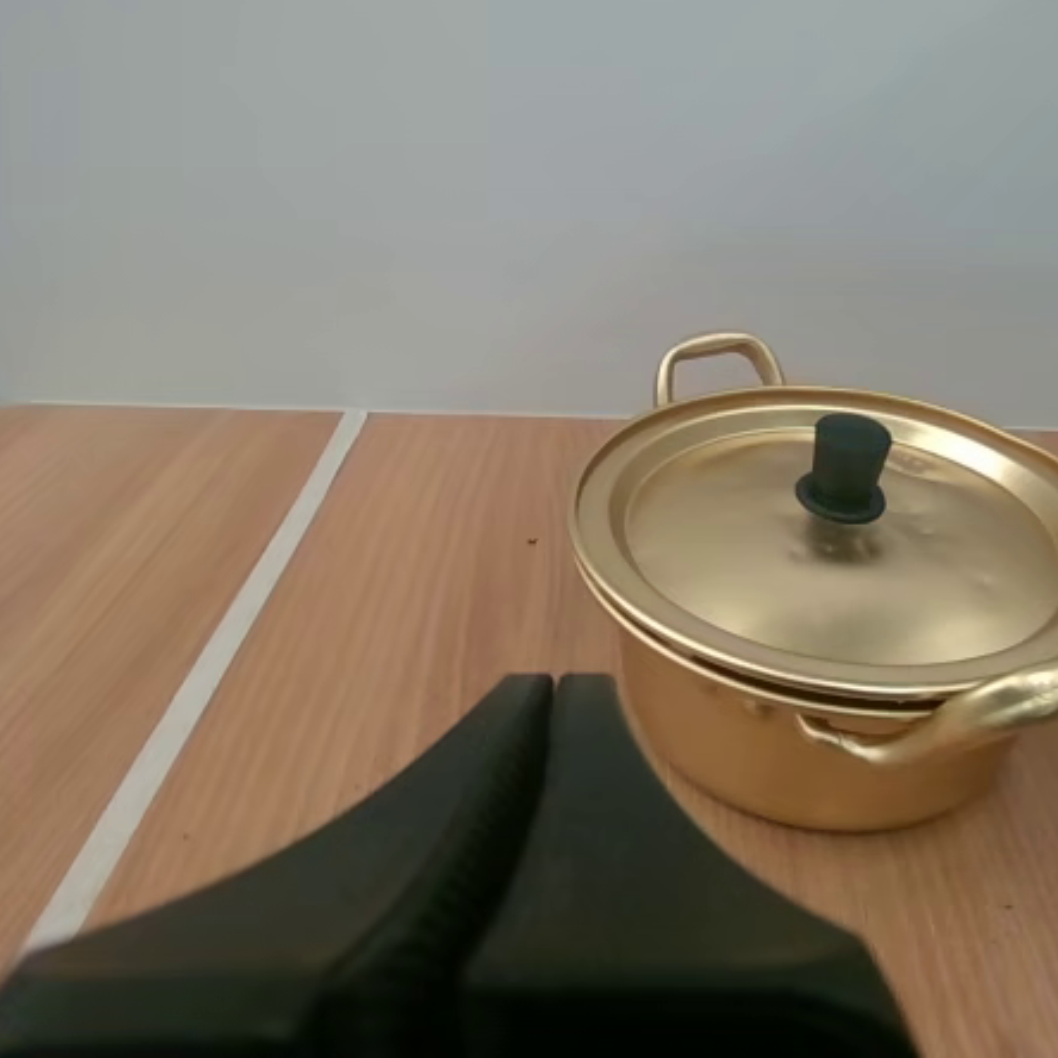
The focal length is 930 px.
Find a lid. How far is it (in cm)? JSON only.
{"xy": [844, 544], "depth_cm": 26.8}
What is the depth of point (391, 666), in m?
0.327
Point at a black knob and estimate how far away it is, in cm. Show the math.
Pixel: (839, 492)
Edges: (832, 520), (866, 418)
Size in pixels = √((866 − 832)² + (520 − 418)²) = 108 px
Physical size ≈ 3.2 cm
Distance from the camera = focal length × physical size / size in pixels = 930 × 3.2 / 108 = 27.6 cm
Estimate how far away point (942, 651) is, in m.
0.233
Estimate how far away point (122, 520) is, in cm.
39.8
